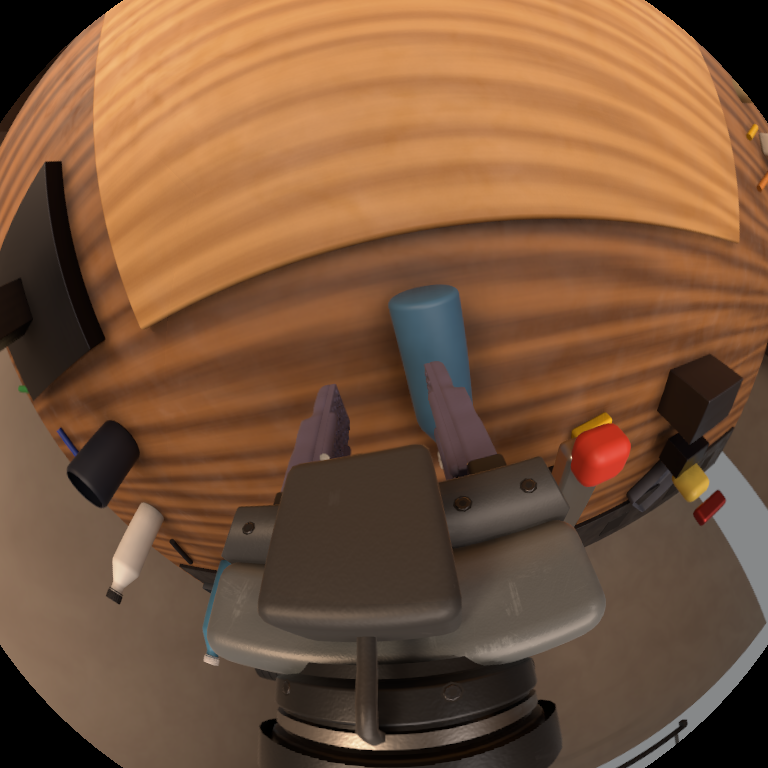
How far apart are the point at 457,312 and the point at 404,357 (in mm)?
51

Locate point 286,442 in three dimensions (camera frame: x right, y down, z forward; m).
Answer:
(-0.108, 0.065, 0.293)

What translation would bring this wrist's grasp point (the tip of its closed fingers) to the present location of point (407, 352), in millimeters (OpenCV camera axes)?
(16, -28, 39)

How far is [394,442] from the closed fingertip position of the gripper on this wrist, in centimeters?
15.0

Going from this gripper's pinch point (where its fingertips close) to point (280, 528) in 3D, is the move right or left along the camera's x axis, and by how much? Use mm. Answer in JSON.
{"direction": "left", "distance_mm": 19}

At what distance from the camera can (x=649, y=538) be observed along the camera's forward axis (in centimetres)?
182.4

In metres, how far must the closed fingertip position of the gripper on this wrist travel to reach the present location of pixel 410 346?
0.049

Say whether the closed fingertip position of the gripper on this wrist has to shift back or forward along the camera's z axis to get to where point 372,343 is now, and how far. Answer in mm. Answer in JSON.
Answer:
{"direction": "forward", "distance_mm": 79}

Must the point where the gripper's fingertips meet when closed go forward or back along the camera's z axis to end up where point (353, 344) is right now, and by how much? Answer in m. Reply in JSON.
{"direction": "forward", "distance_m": 0.079}

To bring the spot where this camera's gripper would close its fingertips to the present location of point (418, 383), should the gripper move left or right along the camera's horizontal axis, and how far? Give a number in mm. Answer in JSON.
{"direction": "right", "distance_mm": 25}

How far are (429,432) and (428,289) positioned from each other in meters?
0.117

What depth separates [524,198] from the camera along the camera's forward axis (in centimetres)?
16.2

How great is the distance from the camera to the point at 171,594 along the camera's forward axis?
75.6cm

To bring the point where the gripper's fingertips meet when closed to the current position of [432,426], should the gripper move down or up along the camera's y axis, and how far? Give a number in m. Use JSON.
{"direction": "down", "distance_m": 0.029}

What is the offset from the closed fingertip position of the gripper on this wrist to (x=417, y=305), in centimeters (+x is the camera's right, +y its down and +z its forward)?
(2.1, -5.5, 1.4)

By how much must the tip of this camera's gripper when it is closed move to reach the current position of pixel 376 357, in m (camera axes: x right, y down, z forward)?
(-0.007, -0.029, 0.086)

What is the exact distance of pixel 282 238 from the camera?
0.578ft

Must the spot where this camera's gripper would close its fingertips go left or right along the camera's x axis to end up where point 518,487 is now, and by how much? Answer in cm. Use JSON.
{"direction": "right", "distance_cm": 3.4}

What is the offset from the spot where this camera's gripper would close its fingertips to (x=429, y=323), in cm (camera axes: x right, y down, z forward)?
(2.9, -4.5, 1.8)

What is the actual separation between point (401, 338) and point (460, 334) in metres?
0.042
